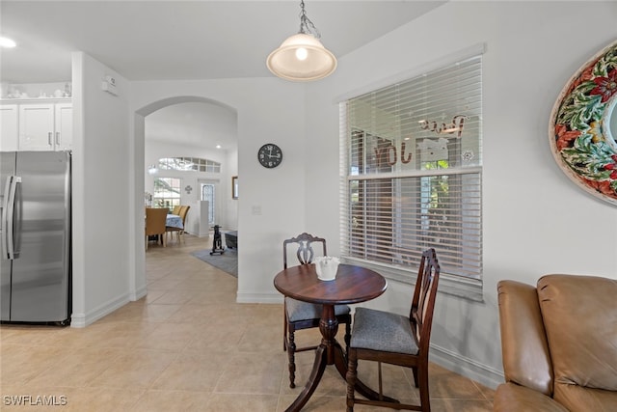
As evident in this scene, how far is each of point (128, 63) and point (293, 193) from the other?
226 centimetres

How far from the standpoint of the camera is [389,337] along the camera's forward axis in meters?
1.45

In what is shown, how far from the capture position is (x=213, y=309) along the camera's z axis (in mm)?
3033

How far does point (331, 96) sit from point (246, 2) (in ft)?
3.87

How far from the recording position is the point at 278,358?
6.84 feet

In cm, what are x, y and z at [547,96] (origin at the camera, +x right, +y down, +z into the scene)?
(137, -63, 154)

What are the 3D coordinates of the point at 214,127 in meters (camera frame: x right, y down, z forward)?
(-2.22, -1.84, 6.29)

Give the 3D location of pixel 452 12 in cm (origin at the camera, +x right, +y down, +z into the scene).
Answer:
(105, -141, 193)

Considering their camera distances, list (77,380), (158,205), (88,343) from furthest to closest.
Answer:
(158,205) > (88,343) > (77,380)

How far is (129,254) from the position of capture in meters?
3.30

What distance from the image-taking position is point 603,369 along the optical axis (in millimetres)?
1027

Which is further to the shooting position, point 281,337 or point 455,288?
point 281,337

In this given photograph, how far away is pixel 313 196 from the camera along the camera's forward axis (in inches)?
121

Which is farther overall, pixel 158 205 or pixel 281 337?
pixel 158 205

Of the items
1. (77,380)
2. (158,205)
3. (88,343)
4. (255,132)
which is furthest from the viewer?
(158,205)

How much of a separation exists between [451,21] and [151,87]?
324 centimetres

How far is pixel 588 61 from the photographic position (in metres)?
1.38

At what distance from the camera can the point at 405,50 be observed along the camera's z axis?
2229 mm

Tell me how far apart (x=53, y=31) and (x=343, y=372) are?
11.9 ft

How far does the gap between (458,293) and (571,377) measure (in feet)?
2.77

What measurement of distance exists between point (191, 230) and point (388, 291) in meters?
8.01

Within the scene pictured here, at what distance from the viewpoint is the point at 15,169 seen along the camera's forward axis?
2.55 meters

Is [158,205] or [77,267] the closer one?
[77,267]
